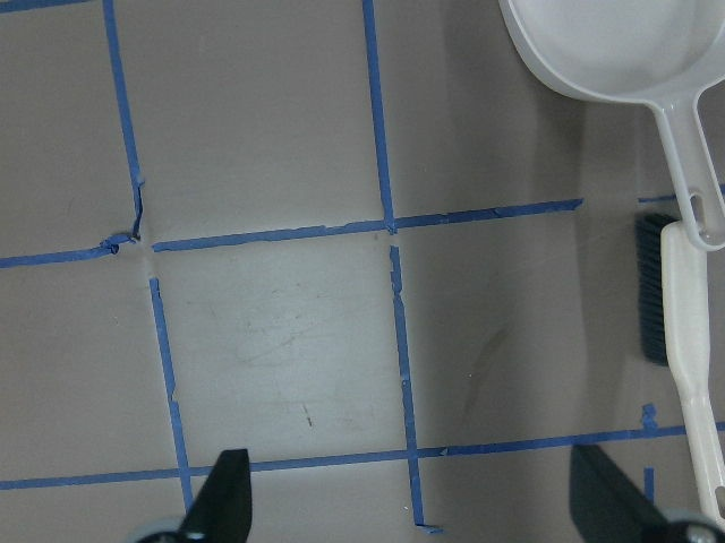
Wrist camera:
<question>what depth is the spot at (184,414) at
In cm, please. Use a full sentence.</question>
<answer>The spot at (184,414) is at a depth of 54.2 centimeters.</answer>
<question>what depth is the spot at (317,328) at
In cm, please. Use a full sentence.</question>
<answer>The spot at (317,328) is at a depth of 52.6 centimeters.</answer>
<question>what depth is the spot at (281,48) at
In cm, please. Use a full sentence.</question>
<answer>The spot at (281,48) is at a depth of 48.5 centimeters.</answer>
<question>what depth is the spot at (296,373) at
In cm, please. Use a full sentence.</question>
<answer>The spot at (296,373) is at a depth of 53.3 centimeters.</answer>
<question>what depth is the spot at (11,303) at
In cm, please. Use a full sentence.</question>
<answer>The spot at (11,303) is at a depth of 52.8 centimeters.</answer>
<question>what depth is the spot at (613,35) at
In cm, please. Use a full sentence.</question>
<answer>The spot at (613,35) is at a depth of 47.6 centimeters.</answer>
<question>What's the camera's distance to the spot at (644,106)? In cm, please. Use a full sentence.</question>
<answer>From the viewpoint of this photo, the spot at (644,106) is 48.7 centimeters away.</answer>
